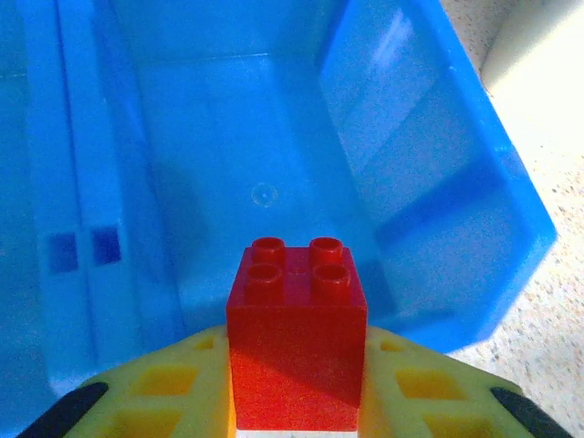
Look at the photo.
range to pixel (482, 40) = 322 millimetres
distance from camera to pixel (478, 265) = 152 millimetres
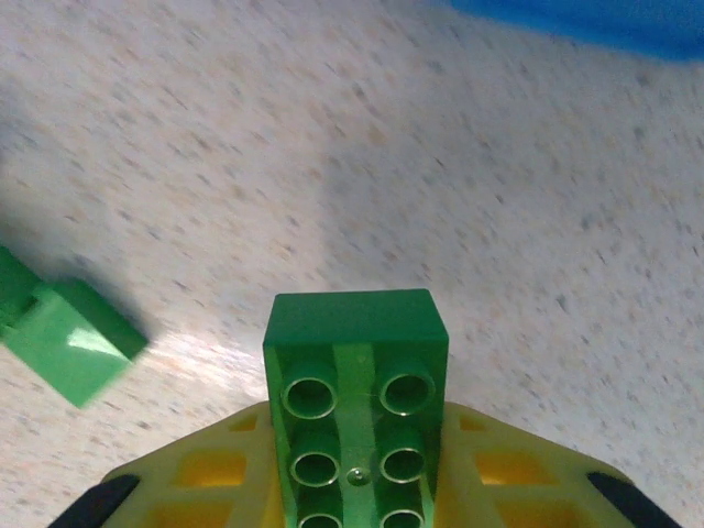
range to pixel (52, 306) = 154 millimetres
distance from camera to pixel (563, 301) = 171 millimetres
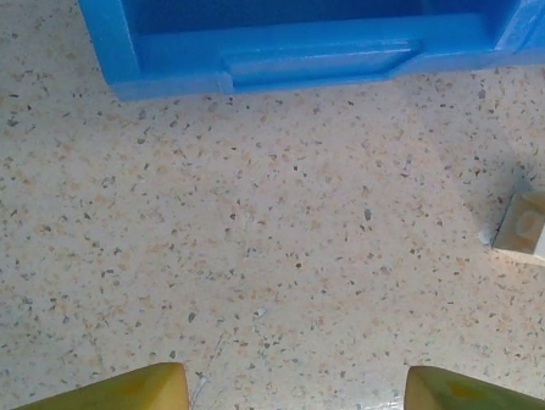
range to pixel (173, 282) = 215 millimetres
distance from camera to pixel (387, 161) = 229 millimetres
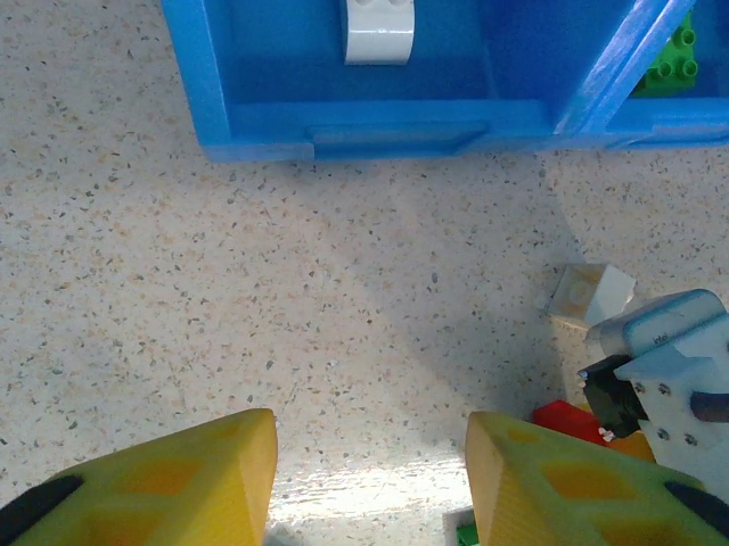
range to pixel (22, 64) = 195 millimetres
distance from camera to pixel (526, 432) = 78 millimetres
